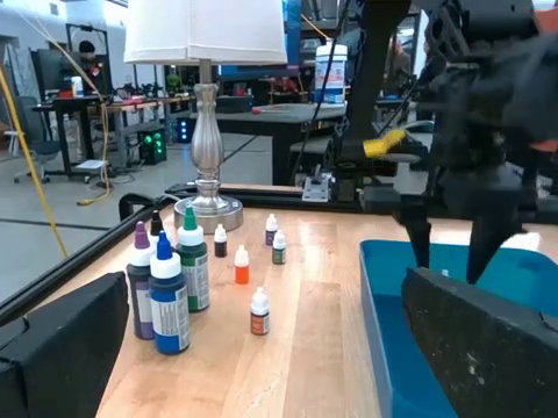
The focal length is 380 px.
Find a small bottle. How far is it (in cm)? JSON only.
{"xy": [259, 305], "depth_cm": 38.2}
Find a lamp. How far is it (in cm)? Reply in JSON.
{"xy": [184, 33], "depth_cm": 47.0}
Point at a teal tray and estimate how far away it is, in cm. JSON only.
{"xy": [522, 276], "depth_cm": 38.8}
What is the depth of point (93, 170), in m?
3.638
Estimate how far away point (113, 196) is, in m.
3.464
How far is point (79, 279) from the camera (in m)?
0.495
